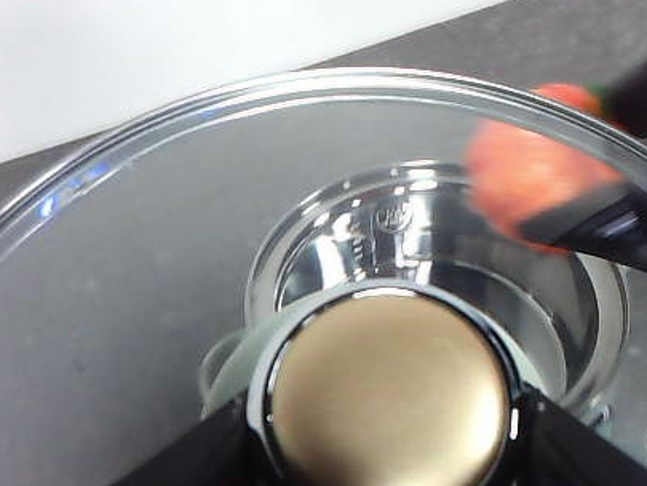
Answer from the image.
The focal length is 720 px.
What's the depth of the spot at column 464, row 448 in this frame? Reply in plain English.
Around 3.9 inches.
Find the real distance, not the image one, between the spot at column 464, row 448 and the spot at column 599, row 440. Reply in plain English.
Roughly 0.8 inches.
Based on this photo, what's the distance between the spot at column 387, row 387 and the spot at column 486, row 326? Reply in plain English.
Around 0.8 inches, point to point.
How far back from the lens is the spot at column 229, row 374? Reply in plain English.
5.4 inches or so.
distance the spot at column 229, row 374 and the spot at column 620, row 406
Reply in plain English.
The distance is about 18.3 inches.
